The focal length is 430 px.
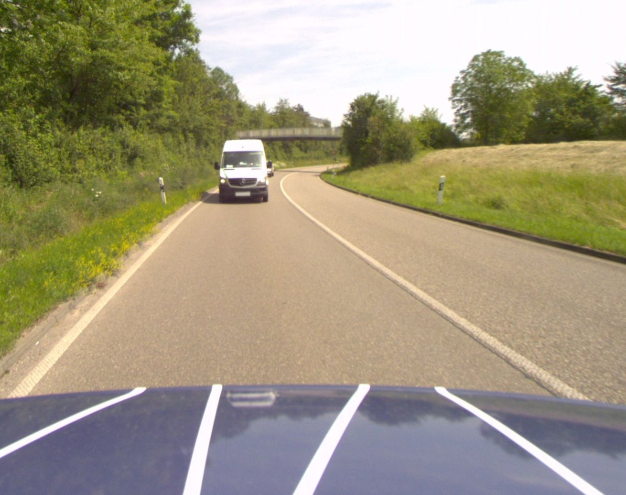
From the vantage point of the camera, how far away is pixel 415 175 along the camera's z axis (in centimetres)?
2524

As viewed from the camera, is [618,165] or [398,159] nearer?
[618,165]

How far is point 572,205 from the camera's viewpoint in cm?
1353

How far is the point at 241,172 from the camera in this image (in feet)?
57.0

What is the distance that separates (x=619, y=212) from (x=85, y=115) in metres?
19.4

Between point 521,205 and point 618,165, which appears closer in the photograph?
point 521,205

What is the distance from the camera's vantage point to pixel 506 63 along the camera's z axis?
1850 inches

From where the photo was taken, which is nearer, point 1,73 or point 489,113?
point 1,73

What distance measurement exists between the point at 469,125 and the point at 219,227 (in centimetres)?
4672

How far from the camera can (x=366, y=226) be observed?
1204cm

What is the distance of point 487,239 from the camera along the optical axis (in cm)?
1074

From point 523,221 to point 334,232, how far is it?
431 cm

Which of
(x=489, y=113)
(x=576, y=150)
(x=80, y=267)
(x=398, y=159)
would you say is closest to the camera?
(x=80, y=267)

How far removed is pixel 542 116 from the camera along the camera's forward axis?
201 feet

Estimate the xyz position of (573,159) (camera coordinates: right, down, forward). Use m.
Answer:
(10.39, -3.85, 20.43)

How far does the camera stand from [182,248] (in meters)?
8.49

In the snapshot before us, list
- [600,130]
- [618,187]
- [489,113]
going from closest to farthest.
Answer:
[618,187], [489,113], [600,130]

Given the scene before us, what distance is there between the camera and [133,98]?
23249 millimetres

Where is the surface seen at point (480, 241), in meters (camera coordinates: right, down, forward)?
(3.42, -0.24, 10.53)

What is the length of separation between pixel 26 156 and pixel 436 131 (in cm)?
4444

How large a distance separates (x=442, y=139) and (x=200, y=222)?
42099 mm

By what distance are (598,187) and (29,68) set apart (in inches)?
693

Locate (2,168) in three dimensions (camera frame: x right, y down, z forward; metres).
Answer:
(-7.70, -1.82, 9.31)
